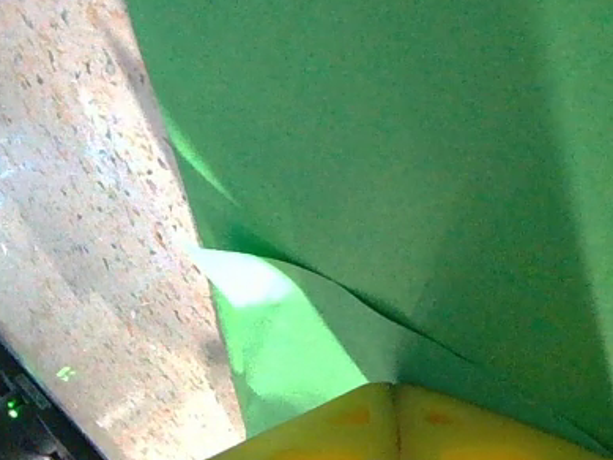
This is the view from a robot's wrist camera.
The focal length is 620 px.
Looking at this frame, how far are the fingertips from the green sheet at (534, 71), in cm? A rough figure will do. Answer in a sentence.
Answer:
The Euclidean distance from the gripper fingertips to the green sheet at (534, 71) is 6 centimetres.
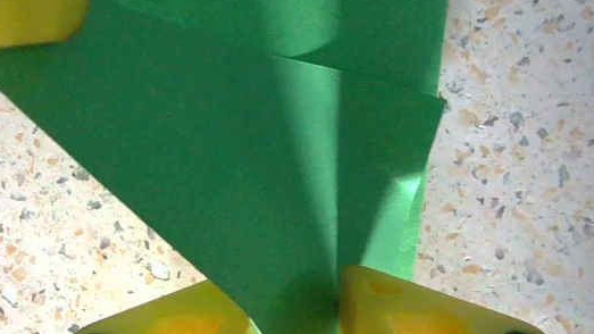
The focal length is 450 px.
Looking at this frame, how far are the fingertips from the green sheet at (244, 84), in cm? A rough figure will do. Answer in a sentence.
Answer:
The Euclidean distance from the gripper fingertips to the green sheet at (244, 84) is 4 centimetres.
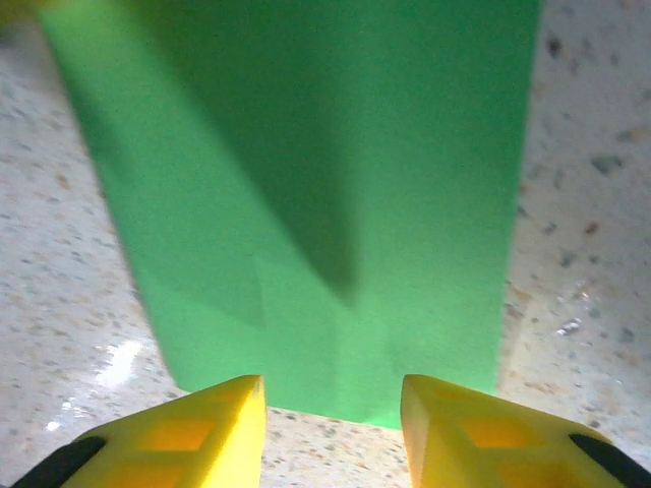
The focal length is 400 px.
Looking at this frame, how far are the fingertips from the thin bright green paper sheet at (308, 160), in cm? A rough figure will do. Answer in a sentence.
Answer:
The Euclidean distance from the gripper fingertips to the thin bright green paper sheet at (308, 160) is 5 centimetres.
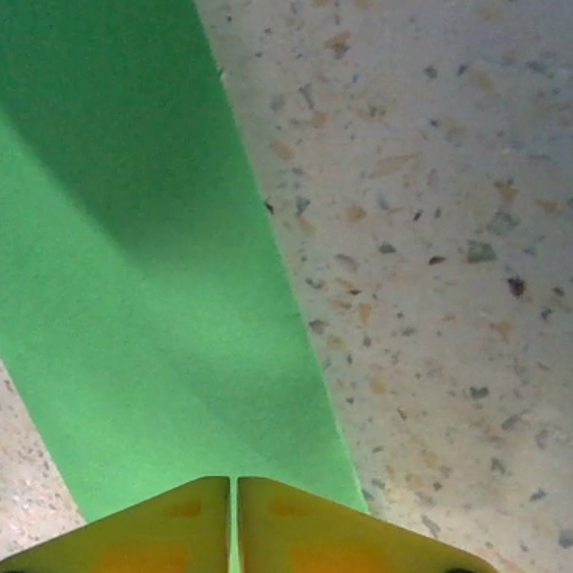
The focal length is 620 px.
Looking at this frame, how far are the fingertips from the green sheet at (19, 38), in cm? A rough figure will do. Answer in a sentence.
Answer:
The Euclidean distance from the gripper fingertips to the green sheet at (19, 38) is 8 centimetres.
